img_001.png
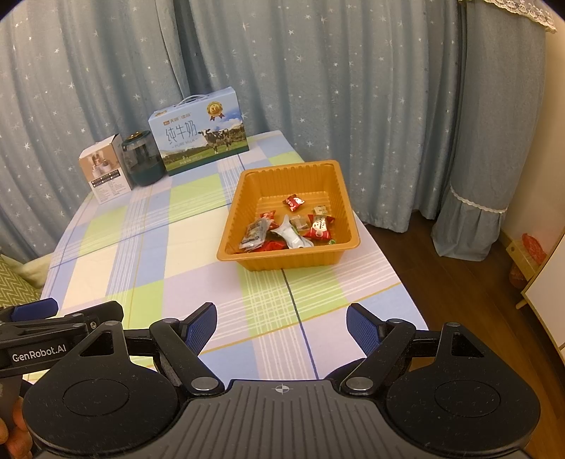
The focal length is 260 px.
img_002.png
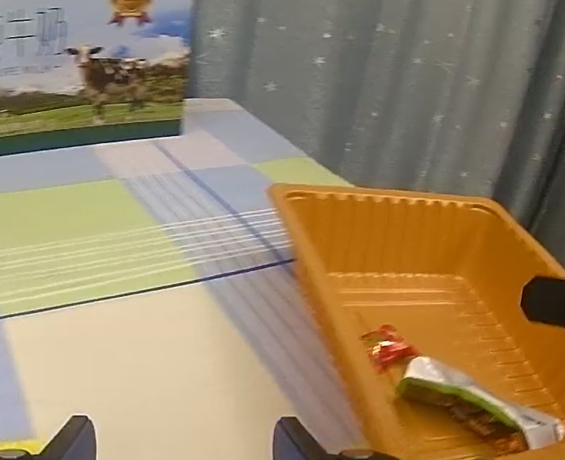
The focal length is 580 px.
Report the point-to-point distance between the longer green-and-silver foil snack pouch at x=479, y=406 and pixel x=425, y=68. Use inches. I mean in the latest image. Approx. 37.2 inches.
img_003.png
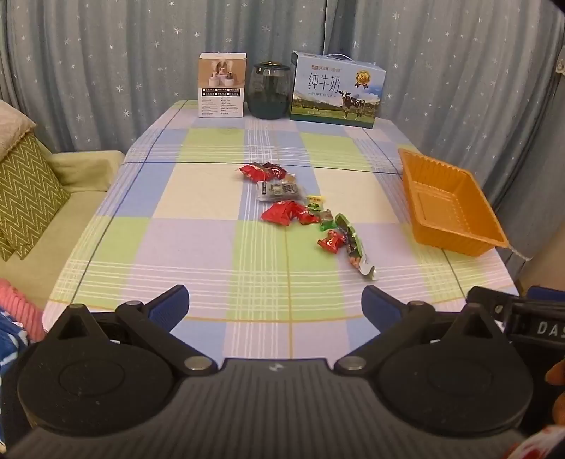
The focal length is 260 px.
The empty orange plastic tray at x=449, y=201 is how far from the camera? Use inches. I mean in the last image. Approx. 20.9 inches.
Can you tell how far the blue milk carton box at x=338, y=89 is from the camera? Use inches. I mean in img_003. Approx. 27.1 inches.
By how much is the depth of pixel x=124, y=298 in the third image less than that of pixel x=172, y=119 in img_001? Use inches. 14.5 inches.
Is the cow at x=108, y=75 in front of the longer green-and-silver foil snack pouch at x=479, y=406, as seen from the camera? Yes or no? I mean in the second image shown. No.
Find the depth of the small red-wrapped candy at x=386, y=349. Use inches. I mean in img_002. Approx. 14.4 inches.
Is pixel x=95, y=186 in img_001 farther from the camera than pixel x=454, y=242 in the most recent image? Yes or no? Yes.
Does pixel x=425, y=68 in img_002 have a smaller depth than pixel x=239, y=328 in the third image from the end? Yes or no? No.
